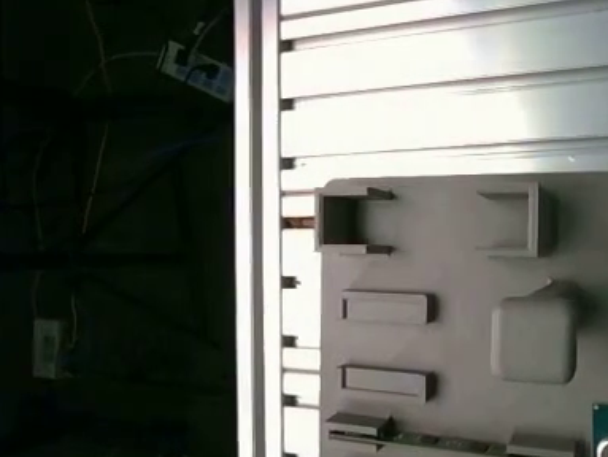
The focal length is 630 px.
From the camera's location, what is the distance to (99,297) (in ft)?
4.813

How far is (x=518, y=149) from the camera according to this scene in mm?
319

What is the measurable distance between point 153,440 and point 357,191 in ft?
4.035

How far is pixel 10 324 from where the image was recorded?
1.579 metres

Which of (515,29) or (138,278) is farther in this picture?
(138,278)

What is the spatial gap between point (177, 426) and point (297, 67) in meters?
1.156

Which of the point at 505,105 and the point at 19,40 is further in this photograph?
the point at 19,40

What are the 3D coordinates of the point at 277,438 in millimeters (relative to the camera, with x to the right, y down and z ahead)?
(-15, 122, 365)

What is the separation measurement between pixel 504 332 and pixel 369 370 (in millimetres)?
140

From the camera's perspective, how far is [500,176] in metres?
0.321

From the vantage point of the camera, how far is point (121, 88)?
1.459 meters

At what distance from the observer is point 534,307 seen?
0.653ft

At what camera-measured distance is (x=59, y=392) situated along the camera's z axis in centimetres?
151.2

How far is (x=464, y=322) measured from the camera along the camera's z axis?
0.320 metres

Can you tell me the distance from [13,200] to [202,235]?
0.538 metres

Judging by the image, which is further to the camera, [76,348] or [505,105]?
[76,348]

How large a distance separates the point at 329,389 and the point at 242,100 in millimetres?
178

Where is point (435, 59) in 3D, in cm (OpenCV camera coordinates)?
(7.2, -9.2, 34.0)

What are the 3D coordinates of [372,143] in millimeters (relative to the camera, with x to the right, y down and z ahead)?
(39, -48, 354)

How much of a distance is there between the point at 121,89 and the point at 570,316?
139.6 cm

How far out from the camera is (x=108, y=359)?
4.771 ft
